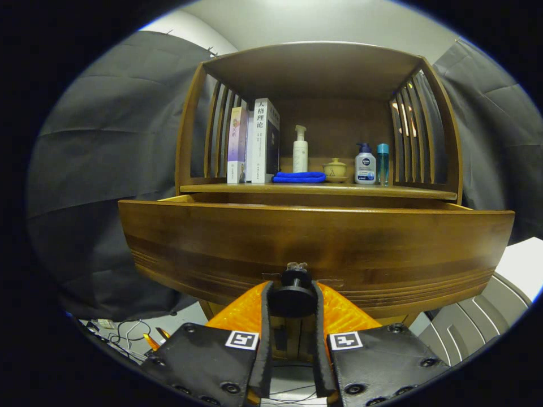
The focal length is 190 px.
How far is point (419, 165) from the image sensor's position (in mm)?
345

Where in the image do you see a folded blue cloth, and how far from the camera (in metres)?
(299, 177), 0.474 metres

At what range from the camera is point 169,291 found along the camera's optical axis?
2.466 ft

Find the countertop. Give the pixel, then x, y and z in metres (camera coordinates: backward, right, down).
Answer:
(411, 192), at (-0.236, 0.223, -0.023)

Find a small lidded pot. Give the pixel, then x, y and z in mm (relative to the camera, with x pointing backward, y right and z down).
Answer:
[335,168], at (-505, 181, -117)

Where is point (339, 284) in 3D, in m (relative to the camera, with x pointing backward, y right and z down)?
(-0.153, 0.063, 0.089)

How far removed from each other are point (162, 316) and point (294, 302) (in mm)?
1073

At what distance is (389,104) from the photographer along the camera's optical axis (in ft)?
1.581

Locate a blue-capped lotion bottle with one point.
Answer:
(365, 163)

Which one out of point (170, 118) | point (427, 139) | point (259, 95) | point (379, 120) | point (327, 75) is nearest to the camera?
point (427, 139)

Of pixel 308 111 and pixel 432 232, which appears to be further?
pixel 308 111

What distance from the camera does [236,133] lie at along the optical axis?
0.459 meters

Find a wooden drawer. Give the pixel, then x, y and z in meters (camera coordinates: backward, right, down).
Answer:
[315, 243], at (-0.152, 0.037, 0.039)

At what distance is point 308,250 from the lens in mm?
155

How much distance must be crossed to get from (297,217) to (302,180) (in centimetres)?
33.0

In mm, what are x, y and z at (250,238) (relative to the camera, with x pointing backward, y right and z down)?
(-168, -20, 37)

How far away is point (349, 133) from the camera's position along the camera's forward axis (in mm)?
569

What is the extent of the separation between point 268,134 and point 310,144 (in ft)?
0.675

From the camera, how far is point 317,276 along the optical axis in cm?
15.8

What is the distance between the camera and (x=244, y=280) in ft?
0.590

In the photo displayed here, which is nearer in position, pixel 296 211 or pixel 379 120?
pixel 296 211

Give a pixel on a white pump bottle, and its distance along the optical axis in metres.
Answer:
(300, 149), 0.520 metres

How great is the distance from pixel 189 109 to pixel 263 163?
0.245 m
